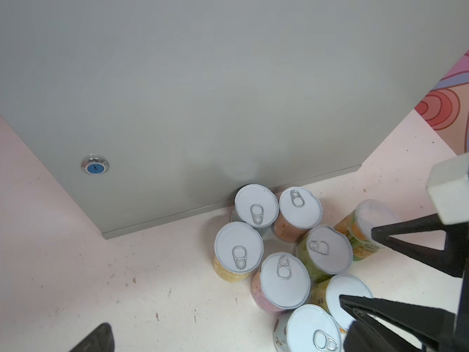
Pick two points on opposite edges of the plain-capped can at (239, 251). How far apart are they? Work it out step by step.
Actual size ≈ 7.2 cm
Endpoints: (214, 249), (262, 254)
Size in the image = √((262 − 214)² + (254 − 249)²) = 48 px
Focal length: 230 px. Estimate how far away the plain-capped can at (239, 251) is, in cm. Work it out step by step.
Distance from the camera = focal length × actual size ÷ size in the image = 230 × 7.2 ÷ 48 = 34.5 cm
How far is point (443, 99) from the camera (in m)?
0.649
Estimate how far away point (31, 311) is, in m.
0.334
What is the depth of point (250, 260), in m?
0.345
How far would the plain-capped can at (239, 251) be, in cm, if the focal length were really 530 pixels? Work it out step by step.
Distance from the camera = focal length × actual size ÷ size in the image = 530 × 7.2 ÷ 48 = 79.5 cm
